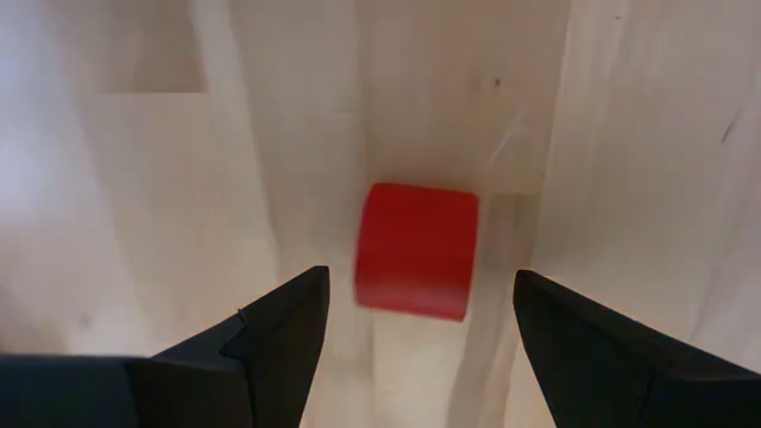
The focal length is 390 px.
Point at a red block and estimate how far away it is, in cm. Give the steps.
Location: (415, 249)
Edges: (407, 313), (425, 188)
Size in pixels = sqrt((425 - 407)^2 + (313 - 188)^2) = 126 px
True size ≈ 3.4 cm
Distance from the camera = focal length * true size / size in pixels = 390 * 3.4 / 126 = 10.5 cm
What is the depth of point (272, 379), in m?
0.068
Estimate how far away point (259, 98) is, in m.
0.123
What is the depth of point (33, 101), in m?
0.145
